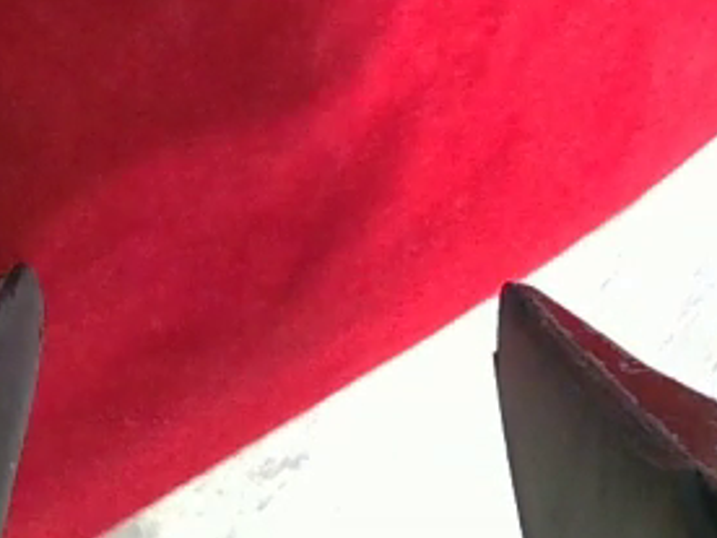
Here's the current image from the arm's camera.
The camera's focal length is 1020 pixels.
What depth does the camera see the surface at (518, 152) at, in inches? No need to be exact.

9 in

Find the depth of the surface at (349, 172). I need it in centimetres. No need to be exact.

19 cm

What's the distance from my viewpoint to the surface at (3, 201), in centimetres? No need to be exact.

14 cm

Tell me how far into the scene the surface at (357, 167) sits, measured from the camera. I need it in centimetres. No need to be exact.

19 cm

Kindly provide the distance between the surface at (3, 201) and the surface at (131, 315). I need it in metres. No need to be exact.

0.03 m

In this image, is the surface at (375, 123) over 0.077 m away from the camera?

Yes

